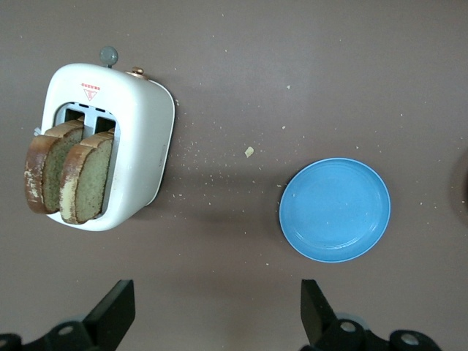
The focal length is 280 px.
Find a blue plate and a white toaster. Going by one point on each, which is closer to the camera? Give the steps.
Blue plate: pixel (335, 202), depth ≈ 52.1 cm
White toaster: pixel (124, 102), depth ≈ 35.1 cm
Compare the depths: 35.1 < 52.1
Closer: white toaster
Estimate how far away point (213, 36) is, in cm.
47.8
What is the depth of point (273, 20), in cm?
46.8
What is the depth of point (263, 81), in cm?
48.9
